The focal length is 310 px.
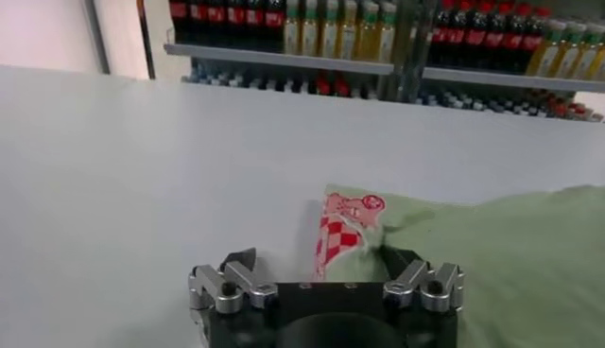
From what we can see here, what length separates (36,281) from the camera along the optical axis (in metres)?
0.20

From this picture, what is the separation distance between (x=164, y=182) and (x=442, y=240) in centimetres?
26.2

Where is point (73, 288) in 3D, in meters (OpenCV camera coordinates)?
(-0.149, 0.071, 0.200)

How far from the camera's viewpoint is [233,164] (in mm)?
344

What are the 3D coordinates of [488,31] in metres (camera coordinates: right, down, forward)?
(0.679, -0.538, 1.130)

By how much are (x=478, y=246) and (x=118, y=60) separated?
2131 millimetres

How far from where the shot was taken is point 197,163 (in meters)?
0.34

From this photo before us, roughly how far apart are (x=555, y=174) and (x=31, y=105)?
2.286ft

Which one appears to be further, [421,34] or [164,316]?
[421,34]

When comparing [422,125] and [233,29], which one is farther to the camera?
[233,29]

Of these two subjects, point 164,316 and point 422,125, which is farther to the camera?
point 422,125

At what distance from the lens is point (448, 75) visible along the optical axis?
46.55 inches

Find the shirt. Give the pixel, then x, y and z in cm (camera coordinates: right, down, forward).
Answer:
(492, 256), at (14.9, 6.1, 24.4)

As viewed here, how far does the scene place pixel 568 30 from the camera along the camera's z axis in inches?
44.56

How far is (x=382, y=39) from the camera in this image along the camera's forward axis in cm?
114.7

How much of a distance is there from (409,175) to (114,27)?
6.542 feet

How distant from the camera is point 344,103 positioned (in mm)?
533

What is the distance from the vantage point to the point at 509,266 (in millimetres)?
235
